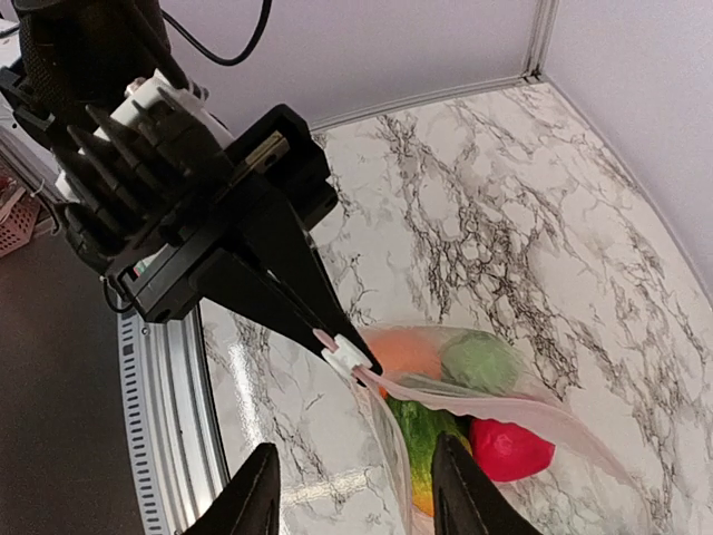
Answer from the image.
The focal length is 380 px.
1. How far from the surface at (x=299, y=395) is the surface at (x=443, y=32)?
621 mm
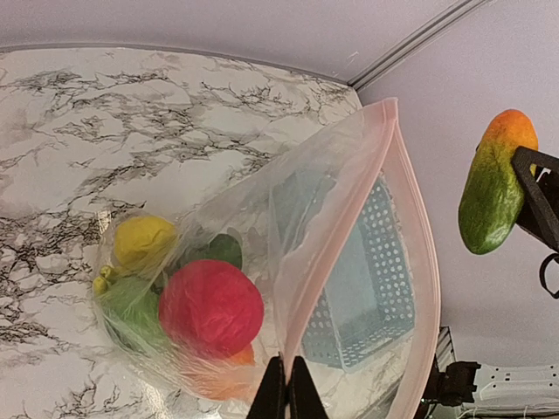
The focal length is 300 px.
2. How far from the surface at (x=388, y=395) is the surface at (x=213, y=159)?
527 mm
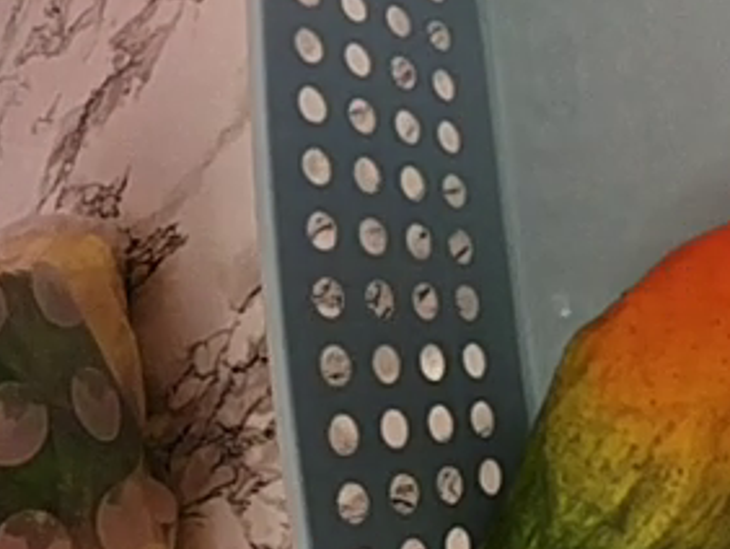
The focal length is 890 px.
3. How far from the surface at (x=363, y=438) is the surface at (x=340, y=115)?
75 mm
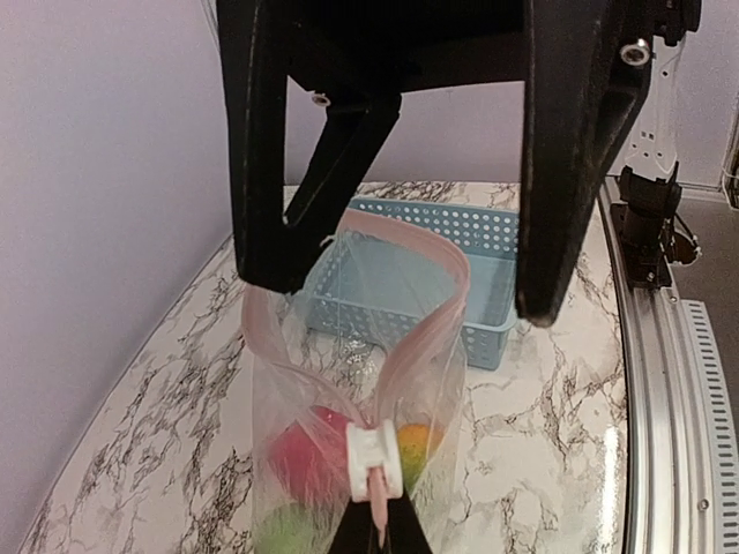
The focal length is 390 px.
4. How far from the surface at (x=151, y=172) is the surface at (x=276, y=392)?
455 mm
